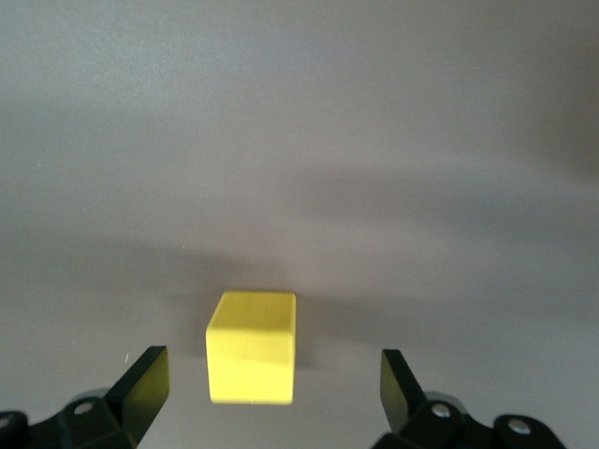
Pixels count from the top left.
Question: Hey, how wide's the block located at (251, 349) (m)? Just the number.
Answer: 0.051

